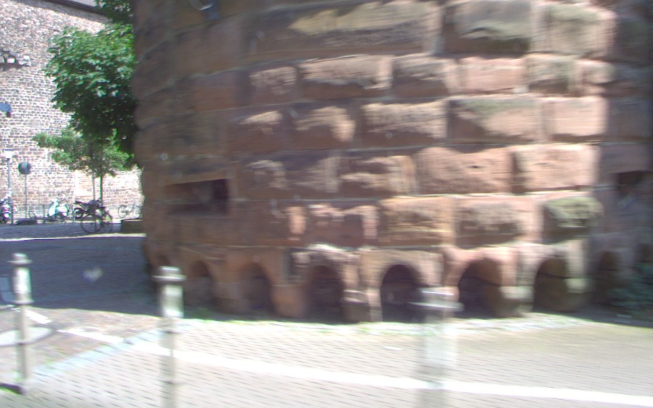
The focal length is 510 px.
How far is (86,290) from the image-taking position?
6.81 metres

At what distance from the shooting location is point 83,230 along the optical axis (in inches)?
778

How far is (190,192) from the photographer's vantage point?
5.84m

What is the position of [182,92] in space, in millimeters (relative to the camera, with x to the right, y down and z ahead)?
(-1511, -1131, 5439)

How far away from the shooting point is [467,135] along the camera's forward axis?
14.6 feet

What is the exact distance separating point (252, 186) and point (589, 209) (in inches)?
124

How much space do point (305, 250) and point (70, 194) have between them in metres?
35.9

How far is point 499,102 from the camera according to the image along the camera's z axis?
4.46 m

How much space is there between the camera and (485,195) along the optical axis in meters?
4.51

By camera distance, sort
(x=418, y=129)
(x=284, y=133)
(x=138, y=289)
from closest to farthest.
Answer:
1. (x=418, y=129)
2. (x=284, y=133)
3. (x=138, y=289)

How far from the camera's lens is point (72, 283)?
7.40 m

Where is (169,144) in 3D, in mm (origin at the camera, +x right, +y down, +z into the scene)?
(-1694, -626, 5591)

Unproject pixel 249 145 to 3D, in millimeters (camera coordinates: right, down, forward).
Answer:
(-733, -542, 4915)

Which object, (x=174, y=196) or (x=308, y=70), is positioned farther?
(x=174, y=196)

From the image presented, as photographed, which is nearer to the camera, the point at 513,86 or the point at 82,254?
the point at 513,86

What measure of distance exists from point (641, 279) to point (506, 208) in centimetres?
185

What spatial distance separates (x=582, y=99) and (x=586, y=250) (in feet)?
4.52

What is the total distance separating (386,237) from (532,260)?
1.35m

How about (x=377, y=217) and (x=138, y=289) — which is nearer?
(x=377, y=217)

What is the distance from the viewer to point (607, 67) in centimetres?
479

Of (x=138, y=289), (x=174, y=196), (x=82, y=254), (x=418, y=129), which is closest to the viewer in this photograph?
(x=418, y=129)

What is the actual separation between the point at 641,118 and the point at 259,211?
3946mm

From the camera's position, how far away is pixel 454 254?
4503 mm
